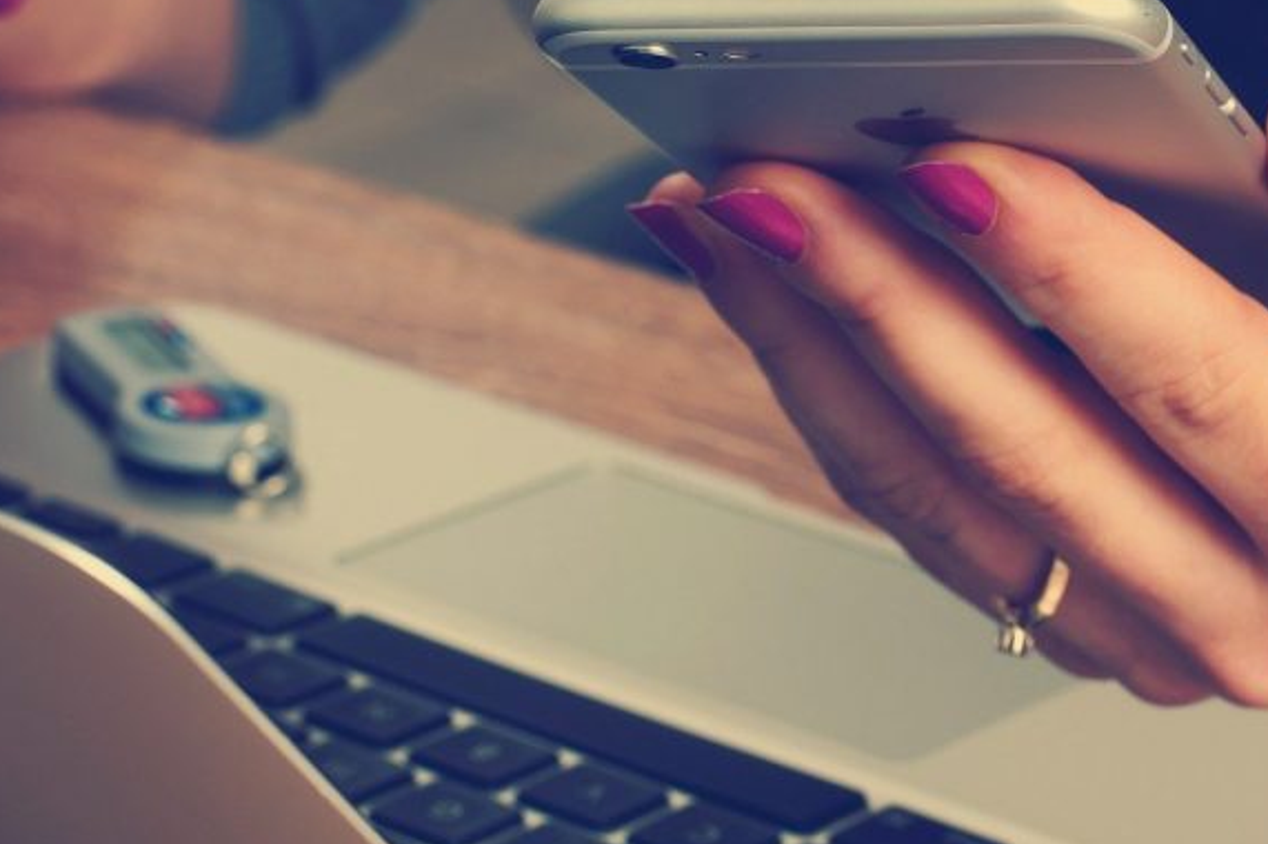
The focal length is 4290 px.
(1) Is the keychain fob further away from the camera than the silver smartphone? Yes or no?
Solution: Yes.
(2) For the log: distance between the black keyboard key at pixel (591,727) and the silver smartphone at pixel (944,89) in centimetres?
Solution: 12.0 cm.
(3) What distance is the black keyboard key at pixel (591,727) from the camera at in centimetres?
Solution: 55.3 cm.
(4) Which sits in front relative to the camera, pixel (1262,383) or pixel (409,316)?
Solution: Pixel (1262,383).
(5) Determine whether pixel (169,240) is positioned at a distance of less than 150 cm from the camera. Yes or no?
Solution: Yes.
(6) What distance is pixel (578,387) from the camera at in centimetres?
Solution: 70.7 cm.
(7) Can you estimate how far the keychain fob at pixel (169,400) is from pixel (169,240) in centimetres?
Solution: 13.5 cm.
